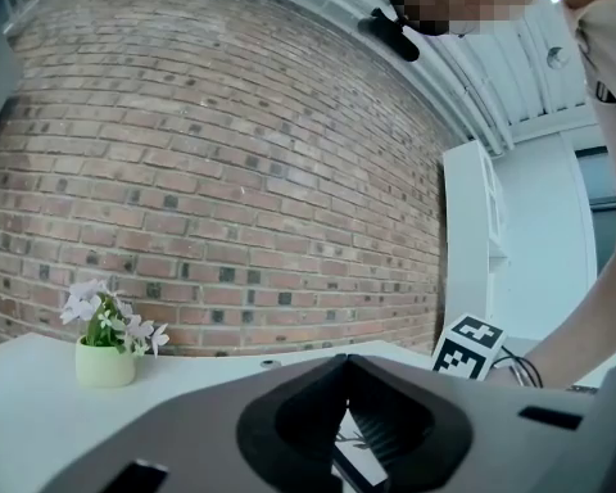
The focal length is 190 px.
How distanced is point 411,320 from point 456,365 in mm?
834

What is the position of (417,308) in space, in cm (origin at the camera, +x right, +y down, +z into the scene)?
(57.6, 33.2, 88.7)

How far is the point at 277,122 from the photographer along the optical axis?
2.107 ft

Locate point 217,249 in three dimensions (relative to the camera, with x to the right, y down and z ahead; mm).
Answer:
(-254, 7, 533)

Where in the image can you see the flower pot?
(103,347)

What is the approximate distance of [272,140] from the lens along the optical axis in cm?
63.0

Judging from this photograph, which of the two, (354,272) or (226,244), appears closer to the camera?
(226,244)

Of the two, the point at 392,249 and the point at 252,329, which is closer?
the point at 252,329

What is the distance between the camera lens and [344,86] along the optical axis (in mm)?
806

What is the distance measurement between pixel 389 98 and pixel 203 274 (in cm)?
133.4

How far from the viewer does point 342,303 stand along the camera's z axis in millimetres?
688

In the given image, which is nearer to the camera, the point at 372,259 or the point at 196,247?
the point at 196,247

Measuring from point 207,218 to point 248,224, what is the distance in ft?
0.38

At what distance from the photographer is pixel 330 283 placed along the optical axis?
0.68 m

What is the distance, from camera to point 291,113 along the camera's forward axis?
0.67 metres

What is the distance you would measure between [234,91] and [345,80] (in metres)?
0.59

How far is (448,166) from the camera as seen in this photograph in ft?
3.37

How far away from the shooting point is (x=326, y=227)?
69.1 cm
